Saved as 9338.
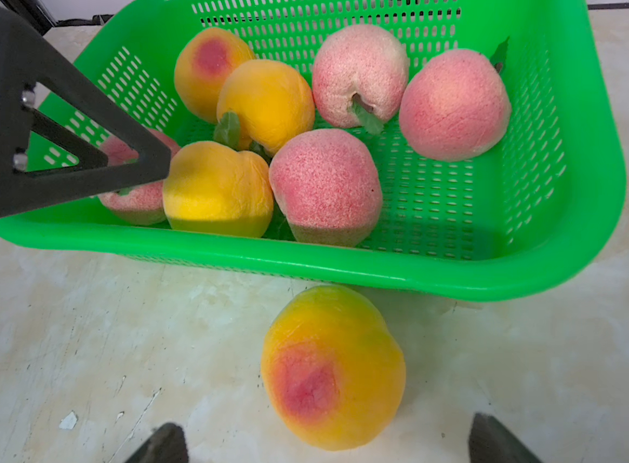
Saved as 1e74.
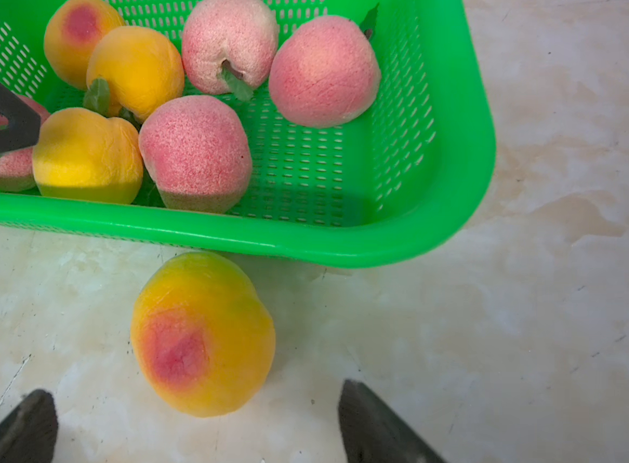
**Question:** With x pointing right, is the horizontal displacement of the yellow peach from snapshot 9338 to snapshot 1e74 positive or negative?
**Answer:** negative

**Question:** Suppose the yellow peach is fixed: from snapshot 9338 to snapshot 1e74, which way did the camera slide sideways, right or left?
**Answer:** right

